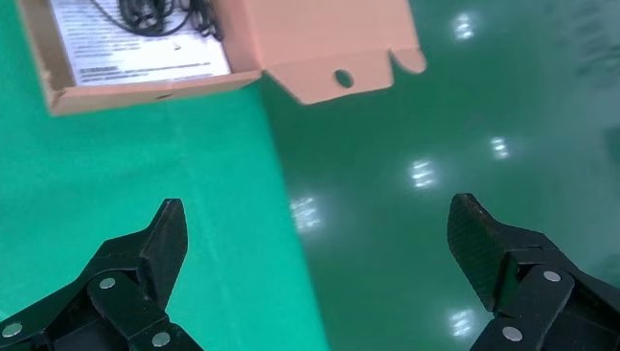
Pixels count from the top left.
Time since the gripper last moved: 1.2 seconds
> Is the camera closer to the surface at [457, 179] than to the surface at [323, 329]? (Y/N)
N
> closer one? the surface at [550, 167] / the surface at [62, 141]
the surface at [62, 141]
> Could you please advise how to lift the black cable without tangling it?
Lift the whole bundle gently
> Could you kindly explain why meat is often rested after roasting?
Resting lets the juices settle back through the meat, so it stays moist when cut.
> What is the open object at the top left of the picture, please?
A cardboard box
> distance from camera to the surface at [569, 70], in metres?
0.692 m
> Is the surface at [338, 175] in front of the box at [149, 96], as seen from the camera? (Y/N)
N
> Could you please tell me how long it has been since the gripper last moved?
It has been 1.2 seconds since the gripper last moved.
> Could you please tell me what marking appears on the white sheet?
Printed dark text
